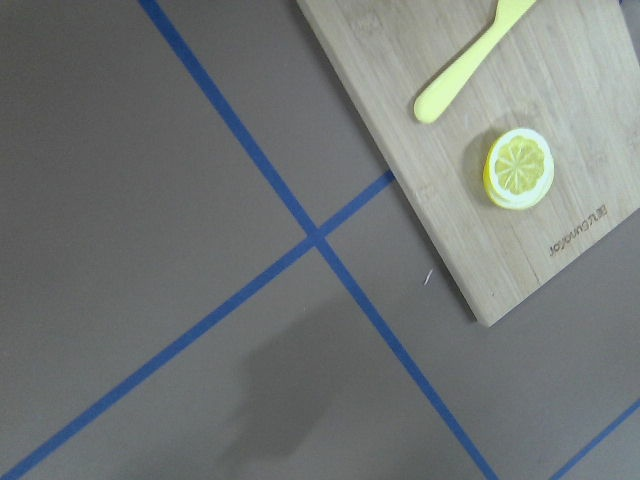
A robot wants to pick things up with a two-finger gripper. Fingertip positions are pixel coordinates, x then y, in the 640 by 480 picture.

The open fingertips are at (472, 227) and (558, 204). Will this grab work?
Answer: No

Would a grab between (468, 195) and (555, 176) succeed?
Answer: Yes

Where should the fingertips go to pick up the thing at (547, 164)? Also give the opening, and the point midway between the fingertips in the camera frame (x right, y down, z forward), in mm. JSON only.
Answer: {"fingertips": [[502, 219], [520, 115]], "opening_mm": 87, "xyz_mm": [161, -62, 393]}

